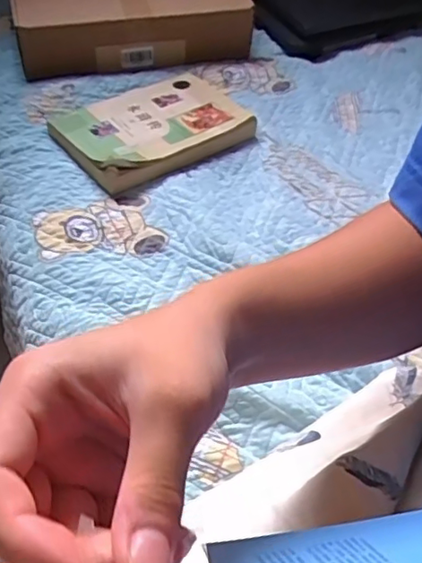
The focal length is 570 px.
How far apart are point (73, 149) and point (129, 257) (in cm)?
20.6

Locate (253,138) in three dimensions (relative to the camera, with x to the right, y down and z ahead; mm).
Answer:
(57, -196, 802)

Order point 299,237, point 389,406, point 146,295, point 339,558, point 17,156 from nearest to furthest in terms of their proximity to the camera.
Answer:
1. point 339,558
2. point 389,406
3. point 146,295
4. point 299,237
5. point 17,156

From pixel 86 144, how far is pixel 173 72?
0.751 ft

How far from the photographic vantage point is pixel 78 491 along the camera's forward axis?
210 mm

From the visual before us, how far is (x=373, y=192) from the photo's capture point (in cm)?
74.5

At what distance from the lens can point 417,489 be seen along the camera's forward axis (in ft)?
1.100

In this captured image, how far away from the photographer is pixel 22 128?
796 millimetres

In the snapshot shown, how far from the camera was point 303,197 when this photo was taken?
2.389ft

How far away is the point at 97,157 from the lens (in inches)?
29.19

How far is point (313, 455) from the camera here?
15.17 inches

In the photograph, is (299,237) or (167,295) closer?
(167,295)

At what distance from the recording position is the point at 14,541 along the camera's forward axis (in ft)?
0.529

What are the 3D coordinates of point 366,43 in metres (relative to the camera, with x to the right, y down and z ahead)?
(0.261, -0.401, 1.004)

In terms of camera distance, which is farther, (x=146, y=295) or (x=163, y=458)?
(x=146, y=295)

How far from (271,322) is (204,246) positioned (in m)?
0.392

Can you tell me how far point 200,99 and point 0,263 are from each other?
1.229ft

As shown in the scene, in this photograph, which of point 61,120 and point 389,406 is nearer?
point 389,406

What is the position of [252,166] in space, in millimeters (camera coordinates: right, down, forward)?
(54, -152, 772)

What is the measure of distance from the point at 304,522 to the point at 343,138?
622 millimetres

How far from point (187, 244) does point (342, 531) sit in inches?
16.57

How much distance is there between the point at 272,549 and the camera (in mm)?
259

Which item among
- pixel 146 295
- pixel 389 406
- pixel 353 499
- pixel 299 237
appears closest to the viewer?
pixel 353 499
